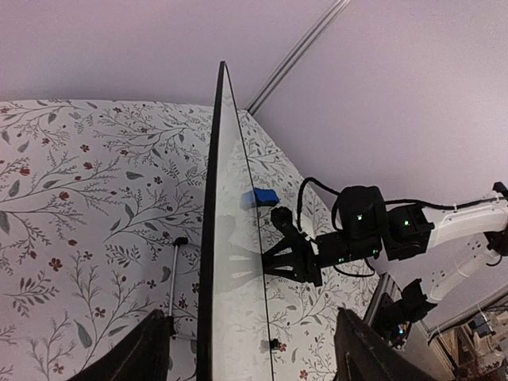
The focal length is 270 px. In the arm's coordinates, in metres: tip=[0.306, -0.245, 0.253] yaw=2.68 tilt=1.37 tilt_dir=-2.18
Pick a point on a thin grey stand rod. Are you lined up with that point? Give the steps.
Thin grey stand rod: pixel (172, 278)
Going straight down, the gripper lands at: (119, 376)
Offset right in the image ≈ 0.041 m
Offset up in the image ≈ 0.152 m
Image right, in the arm's axes = (cos(yaw), sin(yaw)) = (cos(2.68), sin(2.68)) = (-0.895, 0.445)
Image up, in the arm's axes = (-sin(yaw), cos(yaw)) = (-0.445, -0.895)
Move = offset right × image right + offset up × image up = 0.041 × (-0.895, 0.445) + 0.152 × (-0.445, -0.895) = (-0.104, -0.118) m
Target = tip + move = (0.306, -0.245) + (-0.104, -0.118) = (0.202, -0.363) m
Length of the move = √((-0.104)² + (-0.118)²) = 0.157 m
Lined up (within 0.02 m)? 0.157 ≥ 0.02, so no
